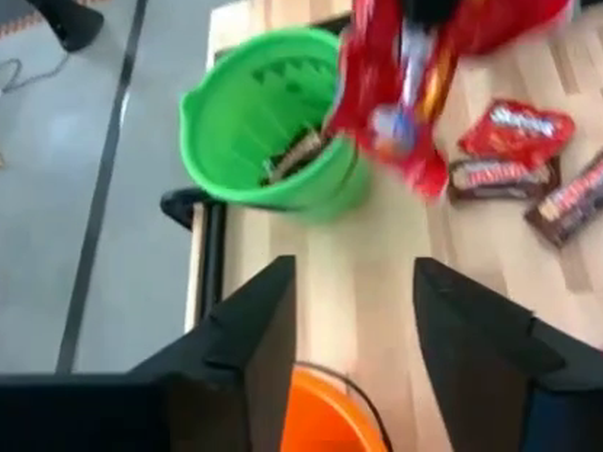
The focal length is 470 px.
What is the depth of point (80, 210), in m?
1.842
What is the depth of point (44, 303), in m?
1.707
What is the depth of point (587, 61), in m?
0.445
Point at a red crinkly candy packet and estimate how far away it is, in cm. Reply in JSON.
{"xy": [520, 132], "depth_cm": 42.7}
